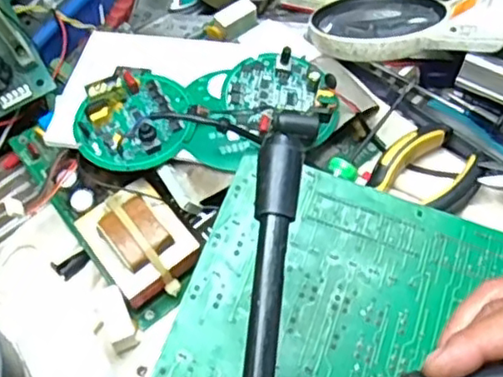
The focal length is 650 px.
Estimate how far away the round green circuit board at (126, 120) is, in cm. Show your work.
Edges: (73, 123), (195, 124)
Physical size: about 7.2 cm
Apparent size = sqrt((195 - 73)^2 + (124 - 123)^2) = 122 px
Depth = focal length * physical size / apparent size = 650 * 7.2 / 122 = 38.4 cm
